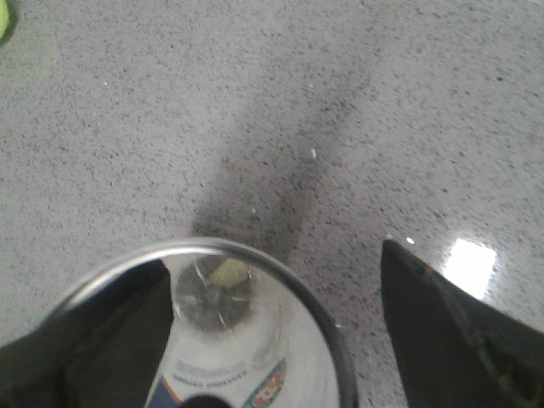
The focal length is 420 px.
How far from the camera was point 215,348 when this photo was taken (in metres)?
0.283

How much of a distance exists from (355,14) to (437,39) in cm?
6.3

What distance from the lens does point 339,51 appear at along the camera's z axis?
31.5 centimetres

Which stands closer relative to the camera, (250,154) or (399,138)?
(399,138)

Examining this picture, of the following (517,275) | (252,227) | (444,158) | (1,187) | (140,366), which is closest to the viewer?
(140,366)

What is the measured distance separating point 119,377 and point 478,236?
0.246 metres

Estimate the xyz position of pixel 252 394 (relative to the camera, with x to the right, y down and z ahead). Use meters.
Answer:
(-0.014, 0.139, 0.277)

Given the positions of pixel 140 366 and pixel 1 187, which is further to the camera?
pixel 1 187

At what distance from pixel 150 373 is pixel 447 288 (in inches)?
2.82

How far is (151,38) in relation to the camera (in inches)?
14.11

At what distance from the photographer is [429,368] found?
0.089 meters

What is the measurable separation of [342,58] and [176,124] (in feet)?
0.459

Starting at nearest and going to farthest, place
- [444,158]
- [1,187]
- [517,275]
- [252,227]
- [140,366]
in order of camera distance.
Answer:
[140,366] < [517,275] < [444,158] < [252,227] < [1,187]

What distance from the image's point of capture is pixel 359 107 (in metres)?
0.303

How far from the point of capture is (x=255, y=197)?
0.310 metres

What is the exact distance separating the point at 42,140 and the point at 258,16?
0.704 feet

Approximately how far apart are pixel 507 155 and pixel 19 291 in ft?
1.251

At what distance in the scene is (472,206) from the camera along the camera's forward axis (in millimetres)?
273

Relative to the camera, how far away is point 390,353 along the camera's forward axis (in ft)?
0.883

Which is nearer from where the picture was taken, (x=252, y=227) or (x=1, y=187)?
(x=252, y=227)

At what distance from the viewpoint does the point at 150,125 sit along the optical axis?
34.3 cm

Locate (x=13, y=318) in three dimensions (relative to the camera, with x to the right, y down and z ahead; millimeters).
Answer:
(-211, 108, 341)

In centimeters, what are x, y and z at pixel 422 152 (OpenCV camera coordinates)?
(10.2, -2.2, 28.7)
